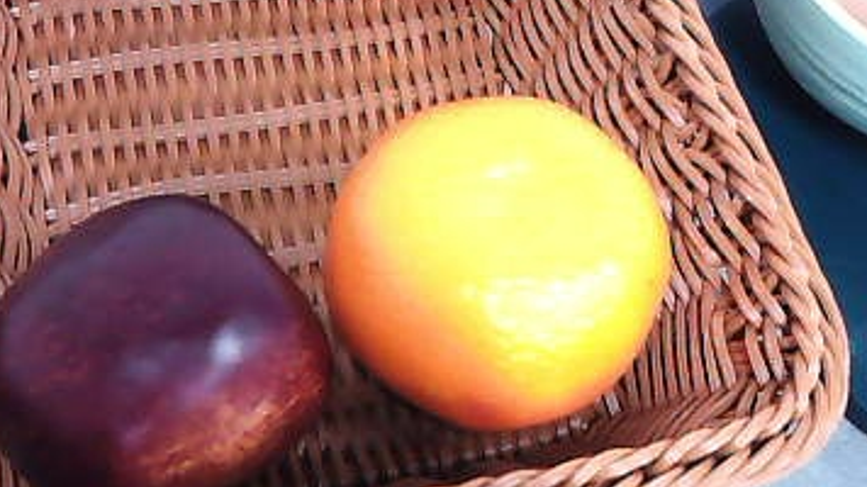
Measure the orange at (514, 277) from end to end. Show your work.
True size ≈ 7.4 cm
Edge pixels: (379, 141), (616, 379)
Size in the image = √((616 − 379)² + (379 − 141)²) = 336 px
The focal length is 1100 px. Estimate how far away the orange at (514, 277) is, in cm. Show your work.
Distance = focal length × true size / size in the image = 1100 × 7.4 / 336 = 24.2 cm
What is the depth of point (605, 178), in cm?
23.7
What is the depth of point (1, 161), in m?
0.27
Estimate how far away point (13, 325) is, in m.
0.21
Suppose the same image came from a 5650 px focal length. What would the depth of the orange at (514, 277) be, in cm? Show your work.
Distance = focal length × true size / size in the image = 5650 × 7.4 / 336 = 124.4 cm
